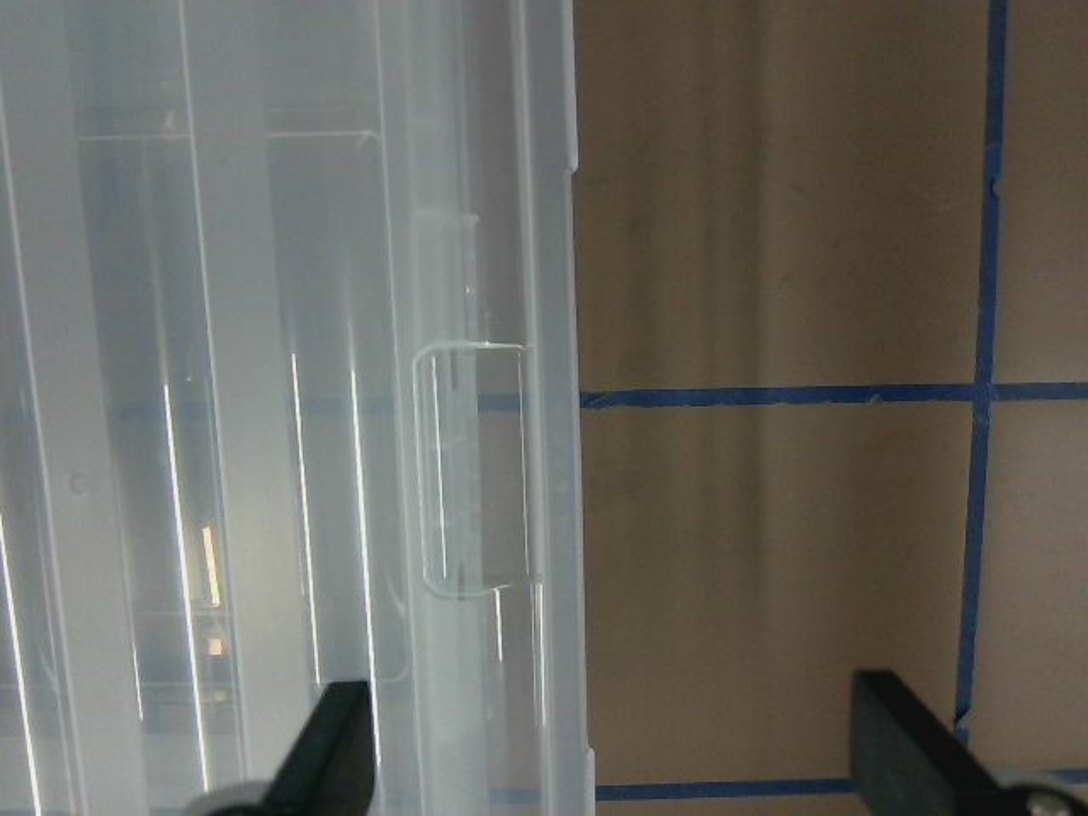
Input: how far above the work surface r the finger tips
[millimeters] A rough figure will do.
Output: 293 millimeters
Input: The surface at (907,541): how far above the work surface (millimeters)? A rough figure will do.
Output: 0 millimeters
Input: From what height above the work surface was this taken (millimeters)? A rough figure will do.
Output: 443 millimeters
